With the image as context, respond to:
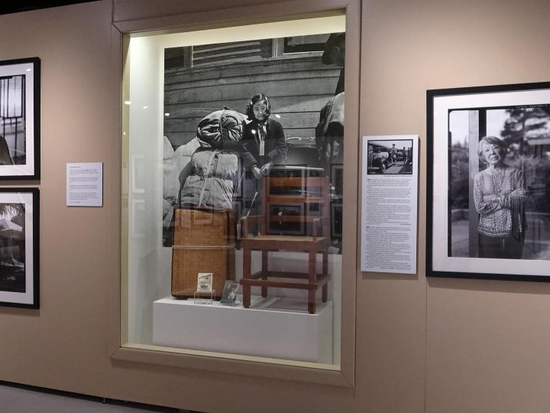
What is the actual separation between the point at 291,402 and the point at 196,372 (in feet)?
2.24

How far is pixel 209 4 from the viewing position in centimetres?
367

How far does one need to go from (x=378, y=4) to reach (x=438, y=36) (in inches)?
16.1

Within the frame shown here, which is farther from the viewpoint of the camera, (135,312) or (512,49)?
(135,312)

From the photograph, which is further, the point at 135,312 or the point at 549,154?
the point at 135,312

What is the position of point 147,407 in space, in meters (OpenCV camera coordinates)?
(-0.91, 1.43, 3.88)

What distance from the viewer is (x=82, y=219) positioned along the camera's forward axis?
158 inches

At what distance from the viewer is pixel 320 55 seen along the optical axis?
3.59 meters

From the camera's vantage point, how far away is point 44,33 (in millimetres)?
4088

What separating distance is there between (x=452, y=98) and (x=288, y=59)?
1.10 metres

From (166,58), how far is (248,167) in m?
1.01

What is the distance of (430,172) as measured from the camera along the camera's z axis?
3235 millimetres

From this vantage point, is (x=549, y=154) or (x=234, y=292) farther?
(x=234, y=292)

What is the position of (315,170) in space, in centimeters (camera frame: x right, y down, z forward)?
(26, -23, 356)

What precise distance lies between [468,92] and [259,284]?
5.72 ft

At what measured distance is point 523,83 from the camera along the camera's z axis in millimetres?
3081

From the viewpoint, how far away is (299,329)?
353cm

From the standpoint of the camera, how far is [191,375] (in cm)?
373

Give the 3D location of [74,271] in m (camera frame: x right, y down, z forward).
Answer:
(-1.49, 0.49, 4.03)

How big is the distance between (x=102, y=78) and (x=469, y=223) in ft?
8.78

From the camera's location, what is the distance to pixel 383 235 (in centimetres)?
332
